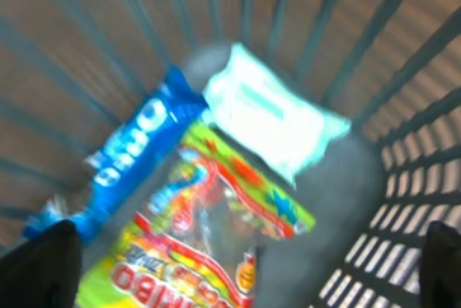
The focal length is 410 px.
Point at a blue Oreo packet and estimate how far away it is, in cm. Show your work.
Position in the image: (145, 139)
Opposite edges: (99, 151), (137, 186)
Size in pixels = sqrt((137 - 99)**2 + (186 - 151)**2) = 52 px
True size ~ 4.7 cm
Distance = focal length * true size / size in pixels = 410 * 4.7 / 52 = 37.1 cm
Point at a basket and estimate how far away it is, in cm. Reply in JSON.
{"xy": [429, 19], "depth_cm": 23.5}
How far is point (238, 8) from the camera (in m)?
0.383
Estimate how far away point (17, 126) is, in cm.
28.9
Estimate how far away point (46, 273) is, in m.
0.079
